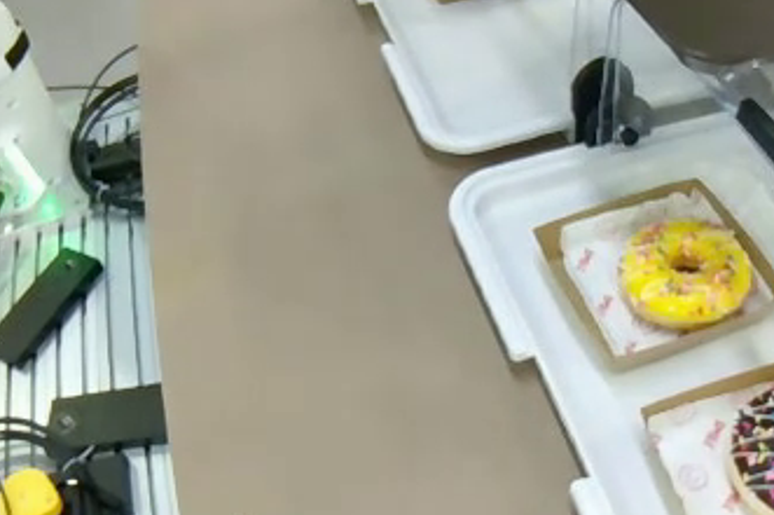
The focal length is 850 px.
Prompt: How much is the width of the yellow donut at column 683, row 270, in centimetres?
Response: Approx. 9.4 cm.

